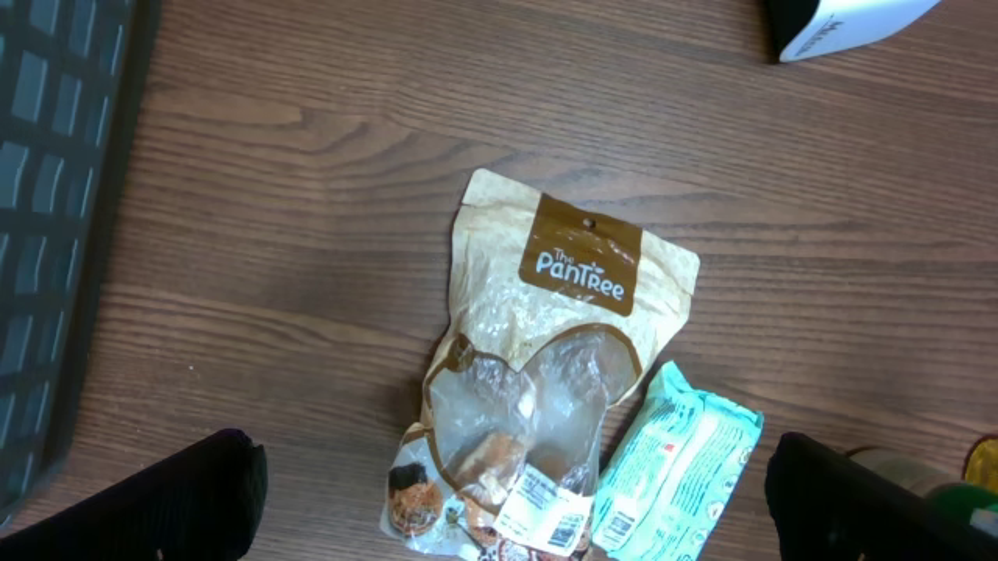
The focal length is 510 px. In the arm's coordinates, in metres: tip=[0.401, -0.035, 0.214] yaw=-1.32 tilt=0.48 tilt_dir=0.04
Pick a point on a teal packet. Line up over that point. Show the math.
Teal packet: at (671, 476)
Going straight down, the gripper lands at: (463, 344)
Error right in the image ≈ 0.125 m
Error up in the image ≈ -0.081 m
Image right, in the arm's axes = (cos(yaw), sin(yaw)) = (cos(-1.32), sin(-1.32)) = (0.248, -0.969)
Image up, in the arm's axes = (-sin(yaw), cos(yaw)) = (0.969, 0.248)
Move = error right × image right + error up × image up = 0.125 × (0.248, -0.969) + (-0.081) × (0.969, 0.248) = (-0.047, -0.141) m
Target = tip + move = (0.401, -0.035) + (-0.047, -0.141) = (0.354, -0.176) m
Length of the move = √((-0.047)² + (-0.141)²) = 0.149 m
Lined up already (within 0.02 m)? 0.149 ≥ 0.02, so no
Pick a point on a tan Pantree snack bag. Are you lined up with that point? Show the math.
Tan Pantree snack bag: at (573, 285)
Going straight down, the gripper lands at: (463, 344)
Error right in the image ≈ 0.060 m
Error up in the image ≈ 0.033 m
Image right, in the arm's axes = (cos(yaw), sin(yaw)) = (cos(-1.32), sin(-1.32)) = (0.248, -0.969)
Image up, in the arm's axes = (-sin(yaw), cos(yaw)) = (0.969, 0.248)
Move = error right × image right + error up × image up = 0.060 × (0.248, -0.969) + 0.033 × (0.969, 0.248) = (0.047, -0.050) m
Target = tip + move = (0.401, -0.035) + (0.047, -0.050) = (0.448, -0.085) m
Length of the move = √(0.047² + (-0.050)²) = 0.069 m
Lined up (within 0.02 m)? 0.069 ≥ 0.02, so no
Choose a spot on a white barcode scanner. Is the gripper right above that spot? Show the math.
White barcode scanner: at (819, 25)
Going straight down, the gripper lands at: (463, 344)
Error right in the image ≈ 0.201 m
Error up in the image ≈ 0.183 m
Image right, in the arm's axes = (cos(yaw), sin(yaw)) = (cos(-1.32), sin(-1.32)) = (0.248, -0.969)
Image up, in the arm's axes = (-sin(yaw), cos(yaw)) = (0.969, 0.248)
Move = error right × image right + error up × image up = 0.201 × (0.248, -0.969) + 0.183 × (0.969, 0.248) = (0.227, -0.149) m
Target = tip + move = (0.401, -0.035) + (0.227, -0.149) = (0.628, -0.184) m
Length of the move = √(0.227² + (-0.149)²) = 0.272 m
Lined up (within 0.02 m)? 0.272 ≥ 0.02, so no
